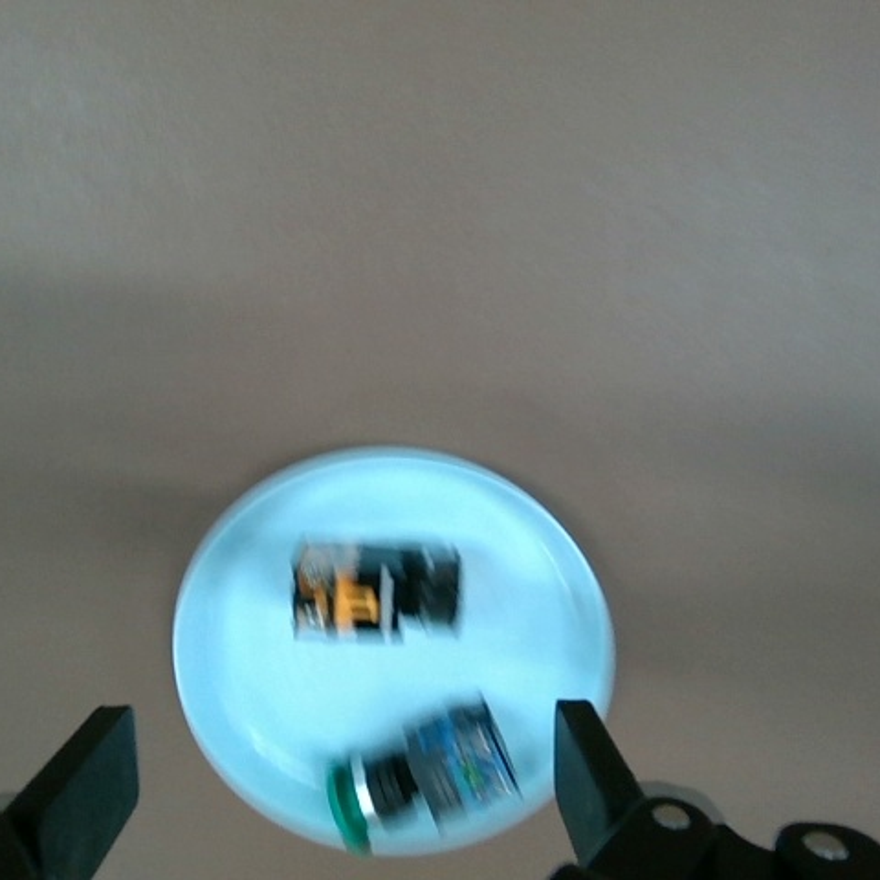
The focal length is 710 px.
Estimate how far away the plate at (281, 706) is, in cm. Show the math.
Physical size ≈ 18.3 cm
Edge pixels: (279, 822), (498, 477)
Size in pixels = √((498 − 279)² + (822 − 477)²) = 409 px
Distance from the camera = focal length × physical size / size in pixels = 710 × 18.3 / 409 = 31.8 cm
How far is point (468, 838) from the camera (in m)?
0.340
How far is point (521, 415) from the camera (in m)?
0.294
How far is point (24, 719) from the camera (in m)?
0.330
